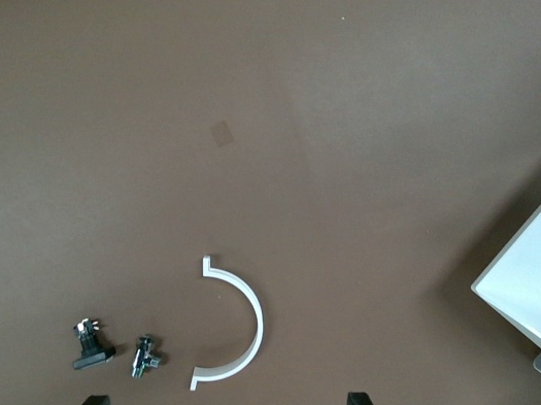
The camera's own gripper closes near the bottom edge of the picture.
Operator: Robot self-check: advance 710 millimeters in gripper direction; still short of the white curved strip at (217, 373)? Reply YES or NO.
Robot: NO
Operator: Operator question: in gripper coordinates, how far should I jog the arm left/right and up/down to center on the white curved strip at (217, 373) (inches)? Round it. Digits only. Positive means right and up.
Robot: (-2, -6)
